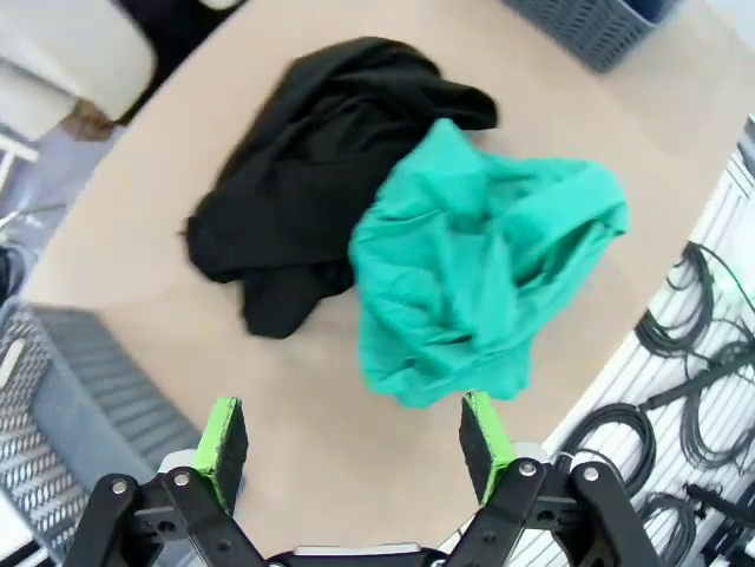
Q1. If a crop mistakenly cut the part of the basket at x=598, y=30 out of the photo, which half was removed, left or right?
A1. right

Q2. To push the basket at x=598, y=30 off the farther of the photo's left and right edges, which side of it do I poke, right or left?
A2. right

